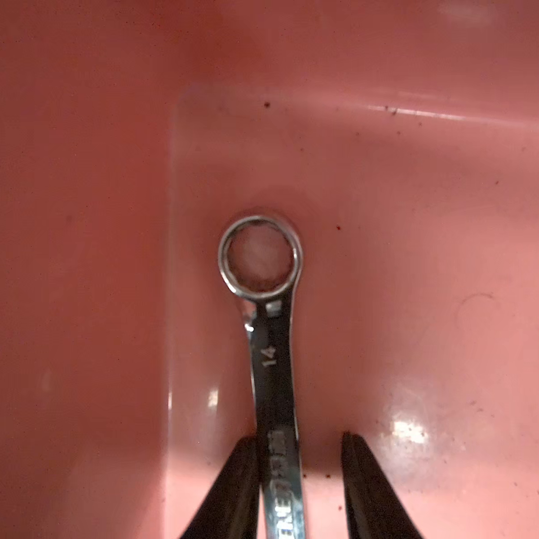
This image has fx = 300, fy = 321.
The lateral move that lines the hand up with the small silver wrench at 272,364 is 8 mm to the left.
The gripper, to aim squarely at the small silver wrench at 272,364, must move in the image up.
